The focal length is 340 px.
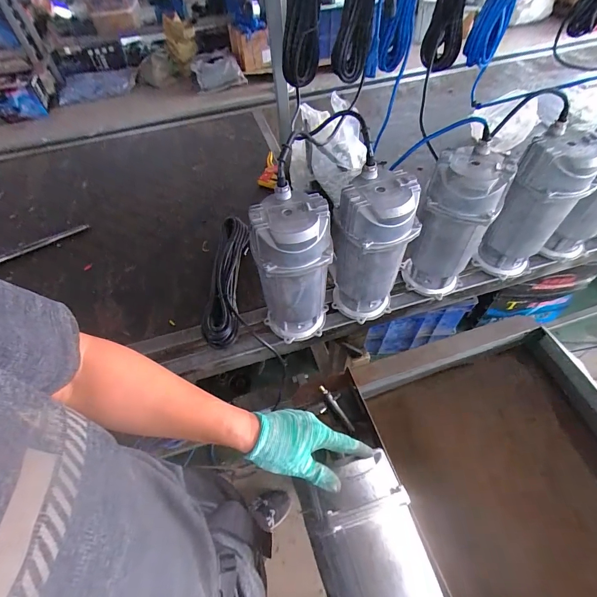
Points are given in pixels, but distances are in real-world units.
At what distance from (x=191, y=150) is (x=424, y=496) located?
1.16m

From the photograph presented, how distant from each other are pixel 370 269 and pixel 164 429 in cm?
40.4

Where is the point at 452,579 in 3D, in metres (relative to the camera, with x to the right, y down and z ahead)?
(0.287, 0.526, 0.630)

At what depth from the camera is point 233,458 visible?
4.162ft

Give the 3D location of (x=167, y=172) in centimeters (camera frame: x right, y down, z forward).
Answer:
(-41.2, -39.5, 105.8)

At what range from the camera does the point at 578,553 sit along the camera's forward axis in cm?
59.9

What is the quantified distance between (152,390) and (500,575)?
2.314 ft

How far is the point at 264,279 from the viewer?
0.57 metres

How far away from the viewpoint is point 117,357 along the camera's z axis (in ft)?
1.35

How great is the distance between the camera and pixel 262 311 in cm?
75.7

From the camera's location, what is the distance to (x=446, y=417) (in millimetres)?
732

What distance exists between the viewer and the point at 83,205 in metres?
1.00

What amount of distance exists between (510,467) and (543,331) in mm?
285

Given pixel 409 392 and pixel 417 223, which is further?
pixel 409 392

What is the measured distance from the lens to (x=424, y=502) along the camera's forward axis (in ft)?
2.27

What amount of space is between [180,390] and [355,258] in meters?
0.35

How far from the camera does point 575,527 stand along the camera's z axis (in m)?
0.62

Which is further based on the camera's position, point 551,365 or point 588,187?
point 551,365

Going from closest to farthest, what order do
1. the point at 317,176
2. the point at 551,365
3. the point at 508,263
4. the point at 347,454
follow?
the point at 347,454
the point at 551,365
the point at 508,263
the point at 317,176

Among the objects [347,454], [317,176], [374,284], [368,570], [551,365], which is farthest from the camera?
[317,176]

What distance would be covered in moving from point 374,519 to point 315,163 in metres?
0.83

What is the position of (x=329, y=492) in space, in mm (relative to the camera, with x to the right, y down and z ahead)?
(41, 257, 447)

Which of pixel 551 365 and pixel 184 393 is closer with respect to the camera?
pixel 184 393
